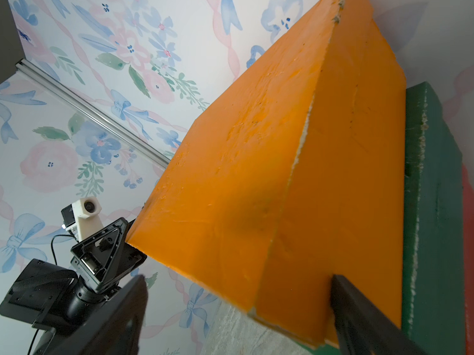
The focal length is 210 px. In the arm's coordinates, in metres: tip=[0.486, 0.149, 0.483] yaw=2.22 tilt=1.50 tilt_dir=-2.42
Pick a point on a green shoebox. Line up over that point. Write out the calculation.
Green shoebox: at (430, 205)
Spot straight below the gripper: (245, 286)
Gap right in the image ≈ 0.087 m
Gap up in the image ≈ 0.076 m
Image right, in the arm's axes = (cos(yaw), sin(yaw)) = (cos(2.22), sin(2.22)) = (-0.605, 0.797)
Image up, in the arm's axes = (-sin(yaw), cos(yaw)) = (-0.797, -0.605)
Move = gap right · image right + gap up · image up = 0.087 · (-0.605, 0.797) + 0.076 · (-0.797, -0.605) = (-0.113, 0.023) m
Goal = tip + move = (0.486, 0.149) + (-0.113, 0.023) = (0.373, 0.172) m
Length of the move = √((-0.113)² + 0.023²) = 0.115 m
Lined up before the move (within 0.02 m)? 0.115 ≥ 0.02, so no
